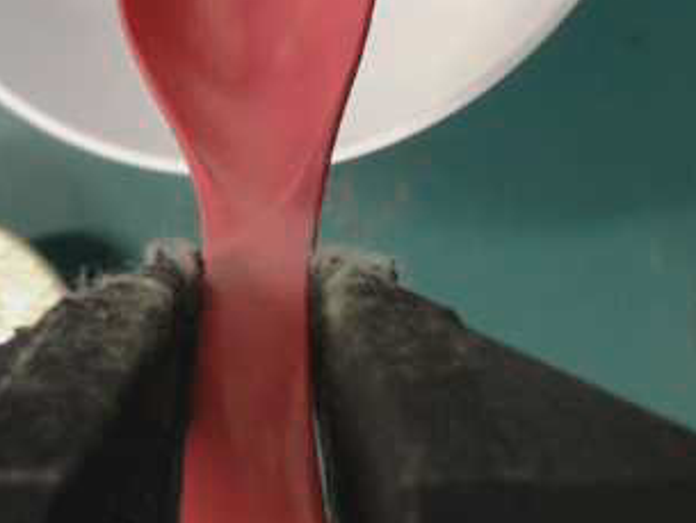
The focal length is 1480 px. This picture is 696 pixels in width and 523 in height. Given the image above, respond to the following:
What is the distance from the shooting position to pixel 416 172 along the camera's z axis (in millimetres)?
319

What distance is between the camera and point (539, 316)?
316mm

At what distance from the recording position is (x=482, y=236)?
31.7cm

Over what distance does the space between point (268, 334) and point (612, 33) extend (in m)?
0.175

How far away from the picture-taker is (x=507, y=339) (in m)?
0.318

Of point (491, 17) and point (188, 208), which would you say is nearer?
point (491, 17)

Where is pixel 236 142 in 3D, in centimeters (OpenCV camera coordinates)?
(-1.3, -1.3, 16.6)

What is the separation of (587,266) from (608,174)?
0.77 inches

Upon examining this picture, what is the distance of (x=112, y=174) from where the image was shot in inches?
12.97

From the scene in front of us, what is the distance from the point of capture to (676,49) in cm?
30.8

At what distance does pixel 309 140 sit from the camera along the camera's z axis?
0.165 meters

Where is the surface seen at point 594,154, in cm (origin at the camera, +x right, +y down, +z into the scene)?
(5.1, -2.2, 31.2)

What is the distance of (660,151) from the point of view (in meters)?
0.310

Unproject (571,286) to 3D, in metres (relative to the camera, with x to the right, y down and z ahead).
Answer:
(0.047, 0.005, 0.314)

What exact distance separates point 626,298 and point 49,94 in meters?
0.127

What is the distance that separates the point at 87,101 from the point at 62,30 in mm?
20

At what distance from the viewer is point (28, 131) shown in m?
0.332
